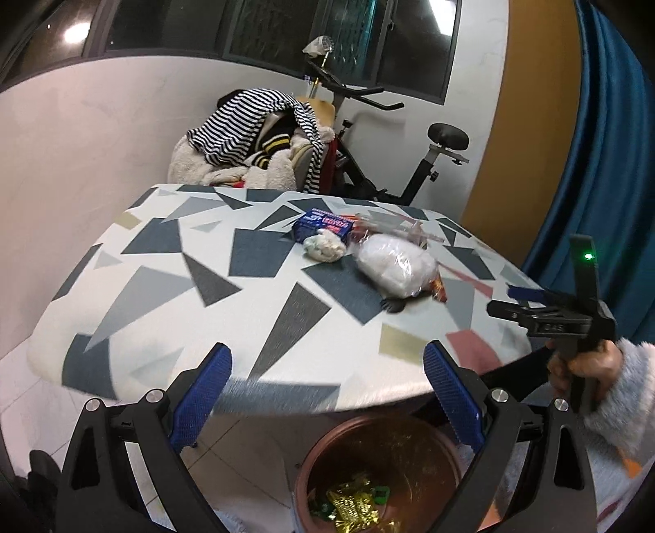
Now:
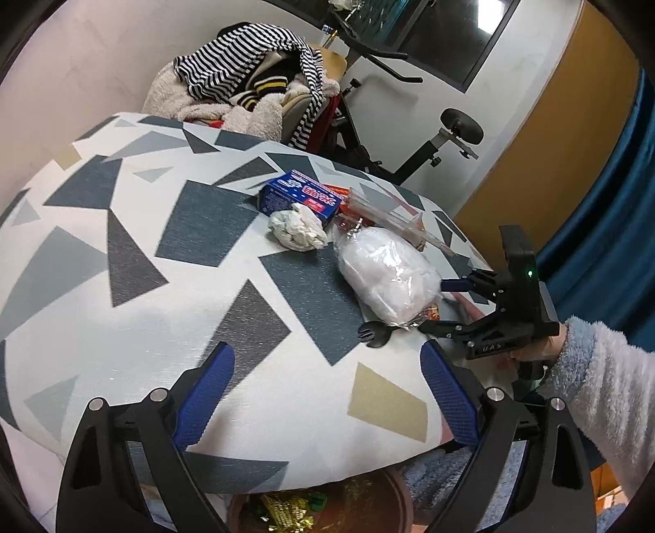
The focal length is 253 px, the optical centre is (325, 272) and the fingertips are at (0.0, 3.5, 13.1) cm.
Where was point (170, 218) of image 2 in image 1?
[231, 253]
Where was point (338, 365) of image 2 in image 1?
[367, 325]
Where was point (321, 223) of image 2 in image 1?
[340, 239]
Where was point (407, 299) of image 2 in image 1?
[408, 273]
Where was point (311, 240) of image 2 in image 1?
[335, 251]
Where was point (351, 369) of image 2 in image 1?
[378, 327]
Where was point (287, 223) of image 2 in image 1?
[316, 242]
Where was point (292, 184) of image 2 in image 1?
[314, 218]
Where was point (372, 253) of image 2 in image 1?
[378, 249]
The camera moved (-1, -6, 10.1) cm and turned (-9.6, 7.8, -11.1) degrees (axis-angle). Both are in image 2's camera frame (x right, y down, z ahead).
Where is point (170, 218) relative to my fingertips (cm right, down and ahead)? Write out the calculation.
Match in image 1: (231, 253)
Lens distortion: too large to triangulate
Estimated depth ≈ 22.8 cm
Right of the camera ≈ -16.6 cm
Down from the camera ≈ -5.8 cm
Offset = (right, down, depth) - fingertips = (-16.6, -5.8, 22.8) - (0.0, 3.5, 13.1) = (-16.6, -9.3, 9.7) cm
Between the fingers? no
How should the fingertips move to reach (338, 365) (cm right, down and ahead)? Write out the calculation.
Match in image 1: (367, 325)
Lens distortion: small
With the camera's turn undone = (367, 325) rotated by (9.6, -7.8, 11.1) degrees = (325, 285)
Disparity in y = 285 - 365 = -80 px
Pixels from centre = 285 - 272 = 13 px
Depth = (focal length · move down - pixels from centre · move ahead) / disparity = (253 · (-6) - 13 · 10.1) / (-80) = (-1518 - 131.3) / (-80) = -1649.3 / (-80) = 20.6 cm
Right of the camera ≈ 1.1 cm
Down from the camera ≈ 8.0 cm
Offset = (right, down, depth) - fingertips = (1.1, 8.0, 20.6) - (0.0, 3.5, 13.1) = (1.1, 4.5, 7.5) cm
Between the fingers? no
